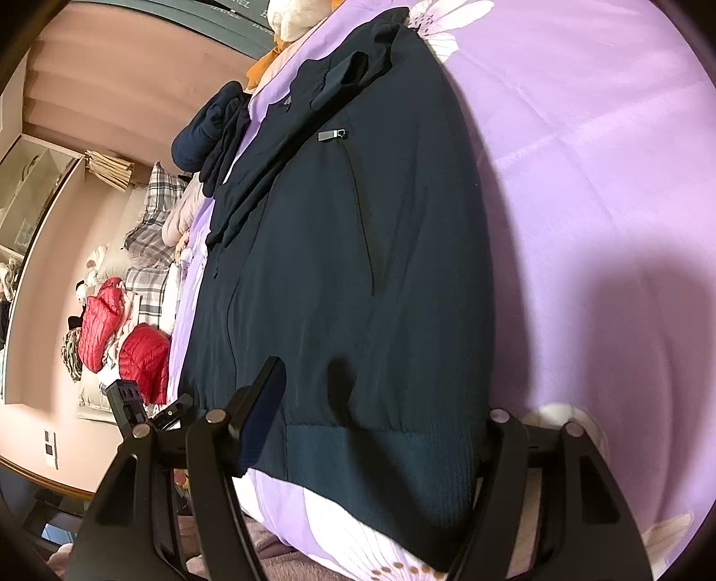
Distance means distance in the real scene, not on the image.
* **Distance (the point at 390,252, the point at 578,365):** 0.096 m
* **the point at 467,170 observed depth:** 0.108 m
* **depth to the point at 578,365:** 0.065 m
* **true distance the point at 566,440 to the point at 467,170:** 0.113 m
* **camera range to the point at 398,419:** 0.096 m
